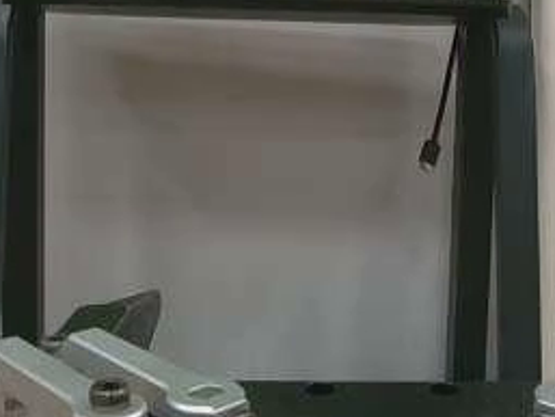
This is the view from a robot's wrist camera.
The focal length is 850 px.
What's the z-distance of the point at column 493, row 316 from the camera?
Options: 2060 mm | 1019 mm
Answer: 1019 mm
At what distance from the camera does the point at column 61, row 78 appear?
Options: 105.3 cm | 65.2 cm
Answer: 105.3 cm
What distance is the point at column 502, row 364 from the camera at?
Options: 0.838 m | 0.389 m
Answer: 0.838 m
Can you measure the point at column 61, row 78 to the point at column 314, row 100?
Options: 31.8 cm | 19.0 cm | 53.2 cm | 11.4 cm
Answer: 31.8 cm
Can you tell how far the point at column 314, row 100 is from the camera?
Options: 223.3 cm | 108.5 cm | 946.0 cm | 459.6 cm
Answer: 108.5 cm
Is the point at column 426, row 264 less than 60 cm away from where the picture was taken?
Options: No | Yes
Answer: No
